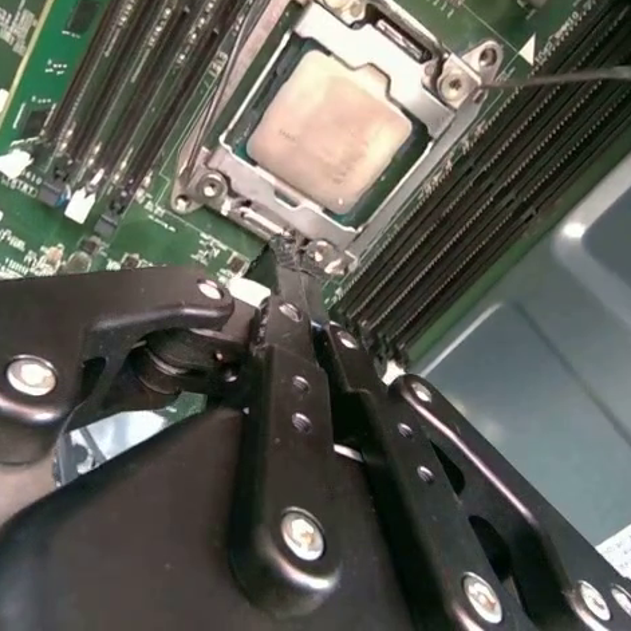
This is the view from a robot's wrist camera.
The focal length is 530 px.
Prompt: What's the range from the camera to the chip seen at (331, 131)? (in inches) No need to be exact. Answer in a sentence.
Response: Looking through the camera, the chip seen at (331, 131) is about 7 inches away.

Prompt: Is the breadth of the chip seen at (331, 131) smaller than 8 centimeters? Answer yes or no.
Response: Yes

